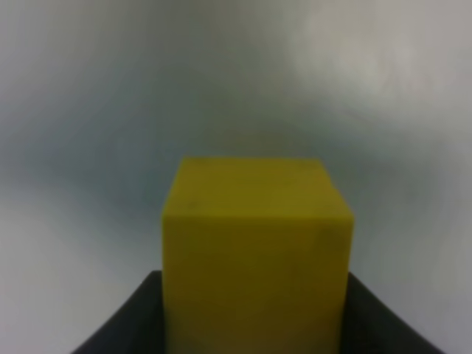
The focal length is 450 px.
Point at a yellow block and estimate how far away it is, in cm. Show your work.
Position in the image: (257, 251)
Edge pixels: (162, 255), (349, 255)
Apparent size = 349 - 162 = 187 px
Actual size: about 4.1 cm
Distance = focal length * actual size / apparent size = 450 * 4.1 / 187 = 9.9 cm
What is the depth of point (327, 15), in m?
0.139
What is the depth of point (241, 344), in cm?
10.2
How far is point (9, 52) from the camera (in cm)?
14.7
